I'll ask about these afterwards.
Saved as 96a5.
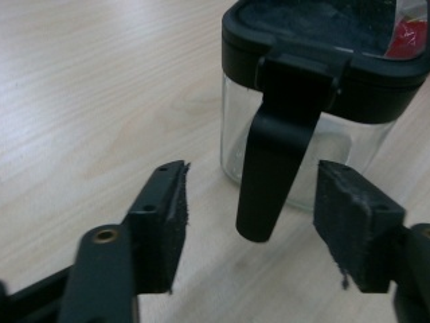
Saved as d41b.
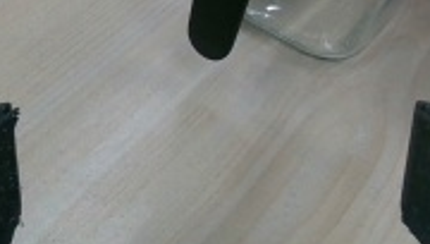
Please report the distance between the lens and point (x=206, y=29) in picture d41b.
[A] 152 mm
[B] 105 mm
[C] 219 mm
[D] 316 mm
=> [A]
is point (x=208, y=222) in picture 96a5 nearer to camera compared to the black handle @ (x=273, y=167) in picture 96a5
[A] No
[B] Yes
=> [A]
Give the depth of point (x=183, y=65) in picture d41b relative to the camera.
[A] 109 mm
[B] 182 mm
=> [B]
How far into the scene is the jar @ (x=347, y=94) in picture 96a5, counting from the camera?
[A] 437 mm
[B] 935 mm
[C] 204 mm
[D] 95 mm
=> [D]
